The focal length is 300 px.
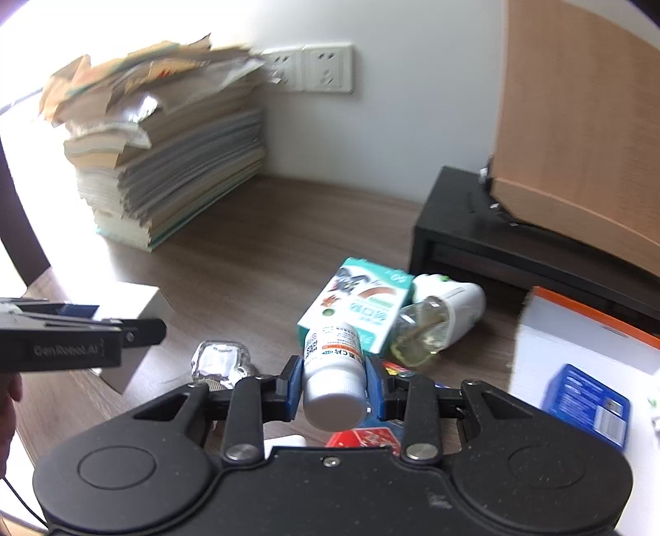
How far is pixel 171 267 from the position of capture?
36.4cm

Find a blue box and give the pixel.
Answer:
[586, 406]

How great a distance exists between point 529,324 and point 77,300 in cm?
55.9

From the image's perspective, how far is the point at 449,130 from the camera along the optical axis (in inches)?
15.28

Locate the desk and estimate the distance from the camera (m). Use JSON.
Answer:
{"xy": [256, 256], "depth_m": 0.376}

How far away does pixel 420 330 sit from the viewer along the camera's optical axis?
0.804 feet

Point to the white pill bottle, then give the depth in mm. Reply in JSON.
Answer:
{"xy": [333, 373], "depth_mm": 118}

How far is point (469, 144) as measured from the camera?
38.7cm

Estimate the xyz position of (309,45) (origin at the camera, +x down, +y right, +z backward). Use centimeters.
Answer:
(-39.7, -3.6, -38.6)

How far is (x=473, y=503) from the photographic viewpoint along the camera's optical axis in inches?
1.54

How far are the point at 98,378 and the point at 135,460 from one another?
27.8cm

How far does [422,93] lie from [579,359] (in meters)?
0.403

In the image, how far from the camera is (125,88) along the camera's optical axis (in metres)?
0.233

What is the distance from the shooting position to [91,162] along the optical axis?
0.322 m

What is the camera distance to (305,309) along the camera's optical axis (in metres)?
0.306

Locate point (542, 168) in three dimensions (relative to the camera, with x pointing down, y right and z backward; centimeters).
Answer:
(-12.5, 21.9, -24.7)

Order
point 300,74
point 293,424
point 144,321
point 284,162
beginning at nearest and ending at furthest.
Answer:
point 144,321
point 293,424
point 300,74
point 284,162

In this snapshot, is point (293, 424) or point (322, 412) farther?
point (293, 424)

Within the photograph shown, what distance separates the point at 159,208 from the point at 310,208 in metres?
0.229

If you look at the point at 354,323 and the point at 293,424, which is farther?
the point at 354,323
